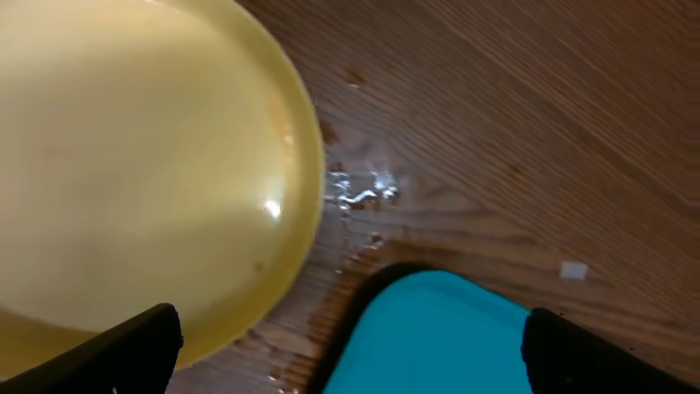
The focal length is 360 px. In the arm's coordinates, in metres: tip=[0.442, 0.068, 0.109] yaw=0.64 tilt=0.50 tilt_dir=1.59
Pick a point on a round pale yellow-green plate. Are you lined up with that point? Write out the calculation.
Round pale yellow-green plate: at (161, 152)
Spot straight below the gripper: (294, 253)
Gap right in the picture ≈ -0.064 m
Gap up in the picture ≈ 0.051 m
Picture right, in the arm's axes = (cos(yaw), sin(yaw)) = (cos(0.64), sin(0.64)) = (0.802, 0.597)
Picture up, in the arm's axes = (-sin(yaw), cos(yaw)) = (-0.597, 0.802)
Move = gap right · picture right + gap up · picture up = -0.064 · (0.802, 0.597) + 0.051 · (-0.597, 0.802) = (-0.082, 0.003) m
Goal = tip + move = (0.442, 0.068) + (-0.082, 0.003) = (0.360, 0.071) m
Distance to move = √((-0.082)² + 0.003²) = 0.082 m
Lined up (within 0.02 m)? 0.082 ≥ 0.02, so no
